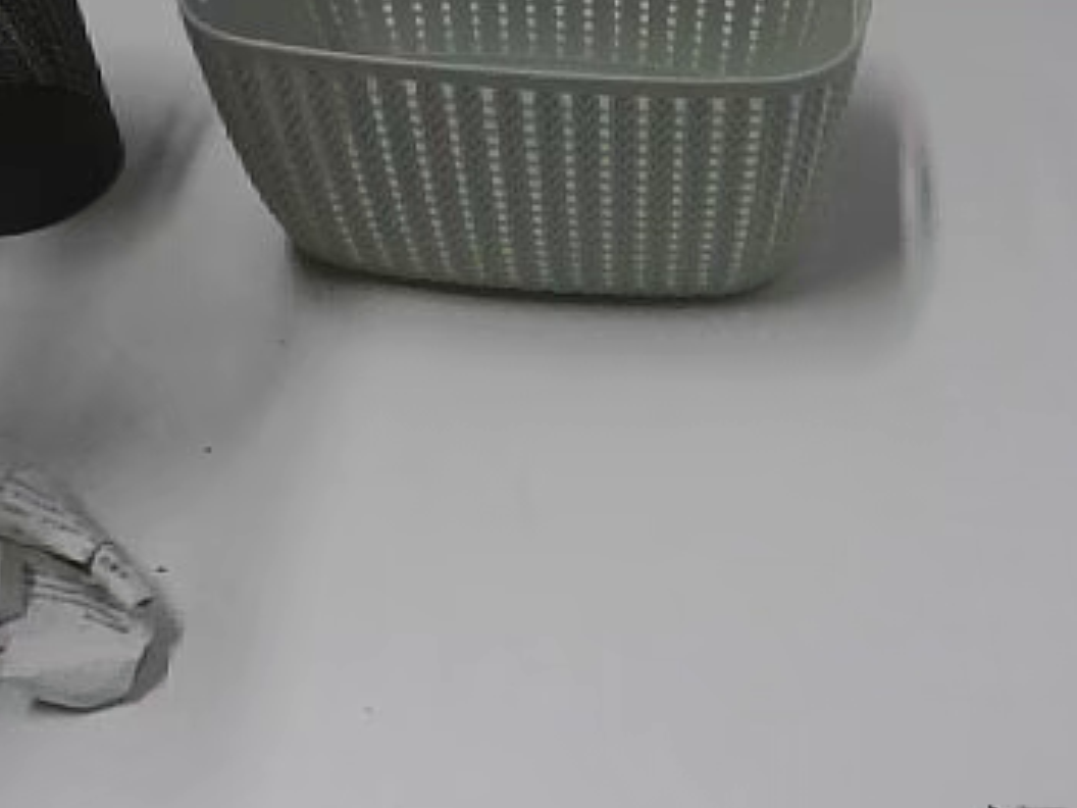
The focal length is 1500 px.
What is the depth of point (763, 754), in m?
0.387
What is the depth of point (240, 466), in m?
0.442
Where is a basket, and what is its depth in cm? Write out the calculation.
Position in the image: (540, 163)
Endpoints: (227, 125), (836, 125)
Size in the image = 836 − 227 = 609 px
Real size ≈ 18.1 cm
Depth = focal length × real size / size in the image = 1500 × 18.1 / 609 = 44.6 cm
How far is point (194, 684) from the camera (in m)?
0.393
